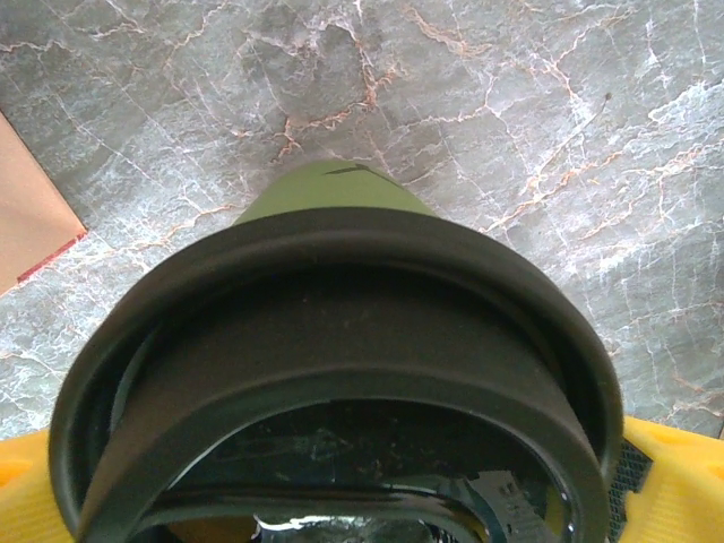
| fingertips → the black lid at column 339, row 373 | 44 millimeters. |
